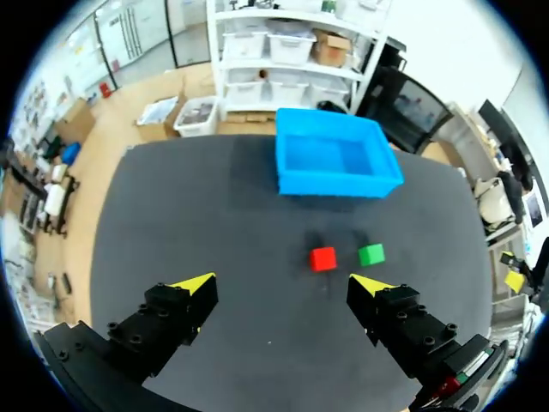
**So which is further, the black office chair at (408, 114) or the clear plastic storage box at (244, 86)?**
The clear plastic storage box

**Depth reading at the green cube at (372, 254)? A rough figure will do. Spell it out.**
Twenty-six centimetres

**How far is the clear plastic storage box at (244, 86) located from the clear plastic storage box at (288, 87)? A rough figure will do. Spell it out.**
Thirty-three centimetres

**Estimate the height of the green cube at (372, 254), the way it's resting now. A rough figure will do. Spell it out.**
Three centimetres

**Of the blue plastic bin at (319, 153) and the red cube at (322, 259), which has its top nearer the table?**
The red cube

